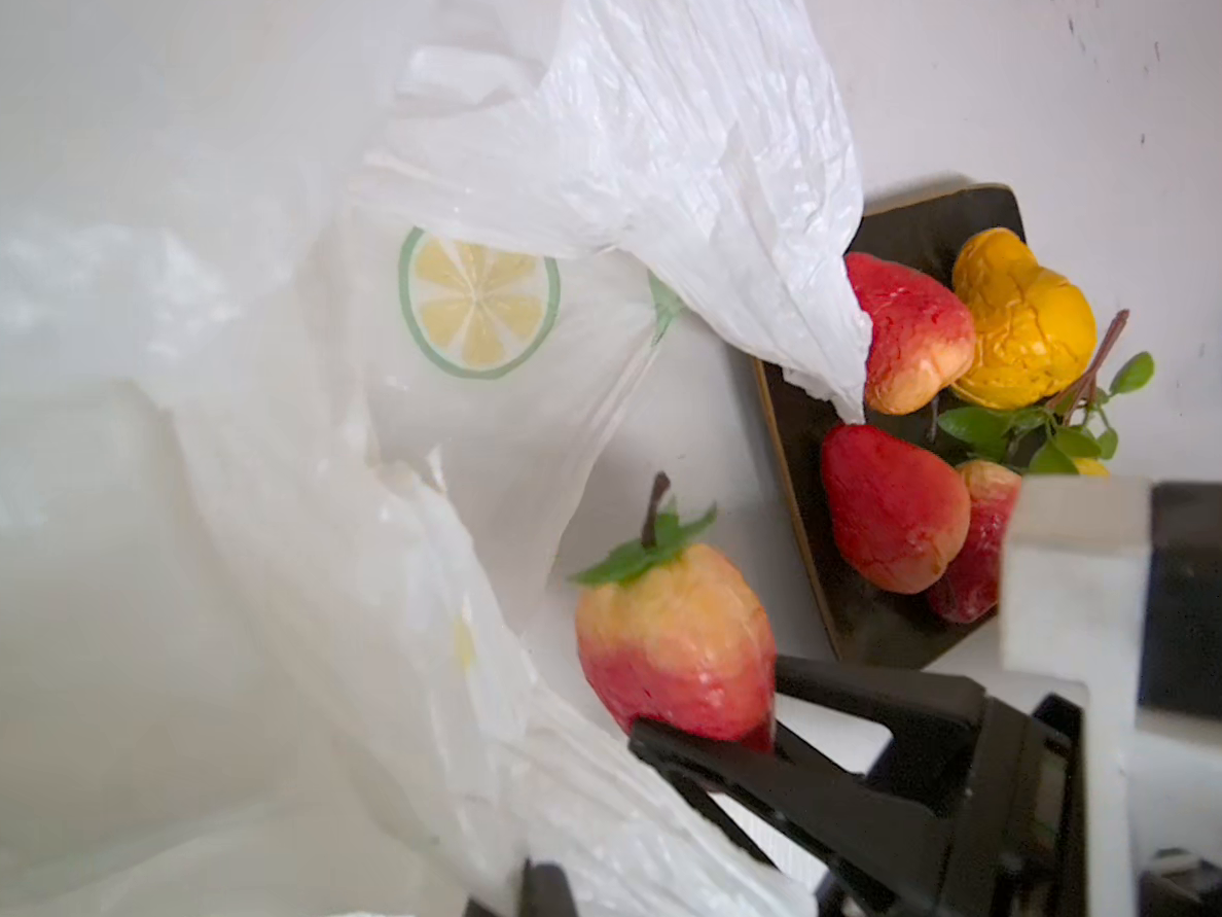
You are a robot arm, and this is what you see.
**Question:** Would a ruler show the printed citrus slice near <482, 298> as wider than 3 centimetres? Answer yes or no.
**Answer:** Yes.

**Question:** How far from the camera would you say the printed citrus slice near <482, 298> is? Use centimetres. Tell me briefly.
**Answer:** From the viewpoint of this photo, the printed citrus slice near <482, 298> is 26.5 centimetres away.

